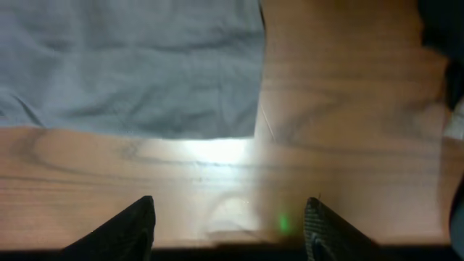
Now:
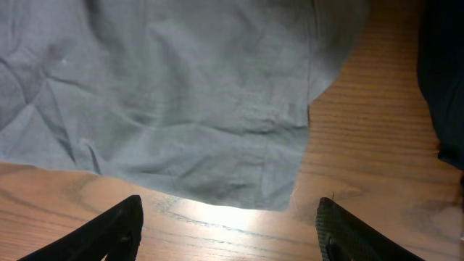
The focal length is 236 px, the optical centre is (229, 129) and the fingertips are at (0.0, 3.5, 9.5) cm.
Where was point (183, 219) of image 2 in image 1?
[155, 161]
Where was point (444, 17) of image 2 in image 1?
out of view
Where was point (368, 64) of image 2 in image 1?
out of view
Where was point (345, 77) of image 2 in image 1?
out of view
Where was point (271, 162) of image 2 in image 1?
[228, 81]
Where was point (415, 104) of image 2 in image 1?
out of view
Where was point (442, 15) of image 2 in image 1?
out of view
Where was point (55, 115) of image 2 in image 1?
out of view
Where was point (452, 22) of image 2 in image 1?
out of view
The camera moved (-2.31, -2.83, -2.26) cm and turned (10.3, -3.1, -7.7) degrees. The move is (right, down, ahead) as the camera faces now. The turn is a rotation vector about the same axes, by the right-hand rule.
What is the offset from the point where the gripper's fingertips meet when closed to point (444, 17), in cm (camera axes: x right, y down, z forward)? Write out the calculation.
Same point in image 1: out of view, so can't triangulate
Estimated depth ≈ 14.1 cm
Right of the camera = (x - centre x) × depth / focal length = (444 - 229) × 14.1 / 236 = 12.8 cm
Down from the camera = (y - centre y) × depth / focal length = (17 - 129) × 14.1 / 236 = -6.7 cm
From the fingertips = (right, down, depth) - fingertips = (12.8, -6.7, 14.1) - (0.0, 3.5, 9.5) = (12.8, -10.2, 4.6) cm
If I closed now, would that point be between the fingertips? no
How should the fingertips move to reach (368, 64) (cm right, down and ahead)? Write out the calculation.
Same point in image 1: out of view, so can't triangulate
Estimated depth ≈ 16.4 cm
Right of the camera = (x - centre x) × depth / focal length = (368 - 229) × 16.4 / 236 = 9.7 cm
Down from the camera = (y - centre y) × depth / focal length = (64 - 129) × 16.4 / 236 = -4.5 cm
From the fingertips = (right, down, depth) - fingertips = (9.7, -4.5, 16.4) - (0.0, 3.5, 9.5) = (9.7, -8.0, 6.9) cm
If I closed now, would that point be between the fingertips? no
